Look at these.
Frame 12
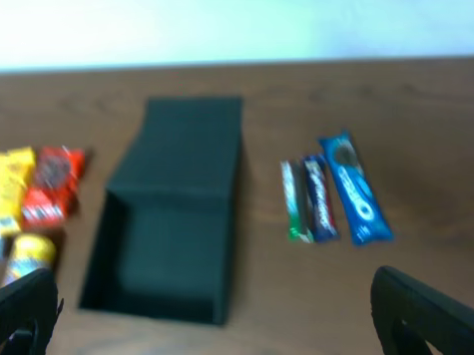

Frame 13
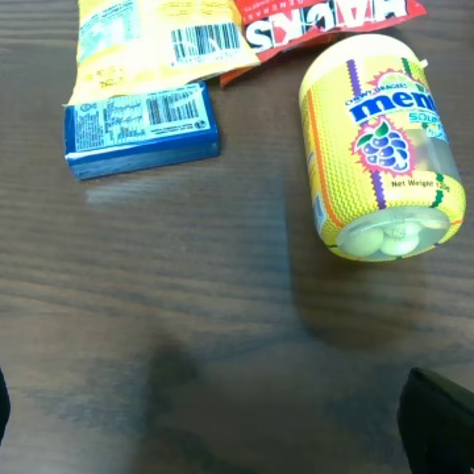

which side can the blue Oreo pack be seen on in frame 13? Left.
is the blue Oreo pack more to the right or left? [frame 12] Right.
